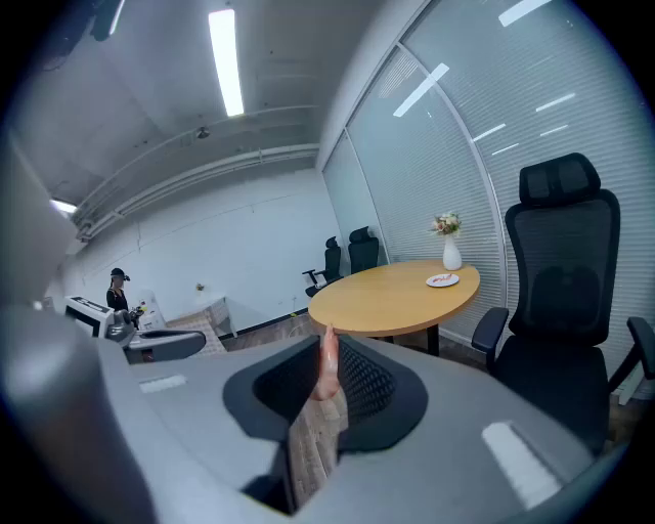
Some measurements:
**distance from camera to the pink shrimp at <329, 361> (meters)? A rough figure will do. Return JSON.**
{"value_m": 0.1}

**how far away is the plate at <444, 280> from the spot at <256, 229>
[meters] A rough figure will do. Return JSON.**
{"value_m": 2.7}

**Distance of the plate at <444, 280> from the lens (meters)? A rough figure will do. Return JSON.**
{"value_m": 0.6}

